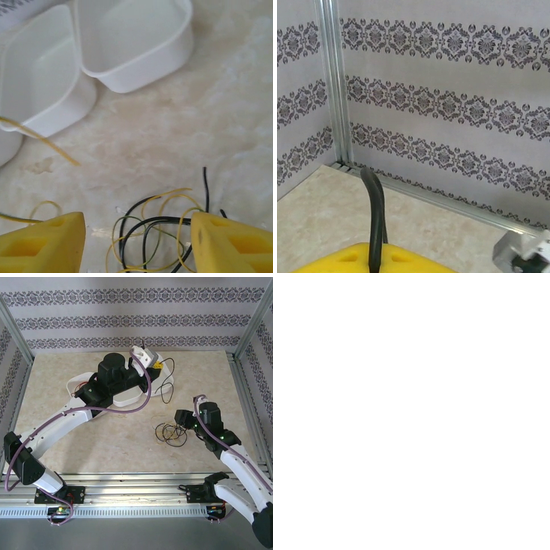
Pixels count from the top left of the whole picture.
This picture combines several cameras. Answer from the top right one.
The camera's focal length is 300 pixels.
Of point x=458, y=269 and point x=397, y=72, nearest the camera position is point x=458, y=269.
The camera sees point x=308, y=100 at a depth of 0.70 metres.
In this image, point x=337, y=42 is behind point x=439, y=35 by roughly 0.10 metres.
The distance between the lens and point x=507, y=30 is 0.54 metres.
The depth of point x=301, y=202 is 0.67 metres.
